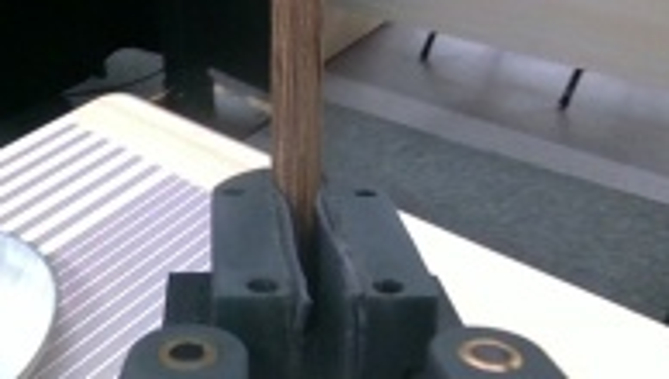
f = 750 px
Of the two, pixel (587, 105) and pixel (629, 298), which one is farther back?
pixel (587, 105)
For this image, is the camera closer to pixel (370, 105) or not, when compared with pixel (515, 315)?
nope
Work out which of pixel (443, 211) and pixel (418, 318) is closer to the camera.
pixel (418, 318)
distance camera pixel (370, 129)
6.1 feet
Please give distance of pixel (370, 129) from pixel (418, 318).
5.9 feet
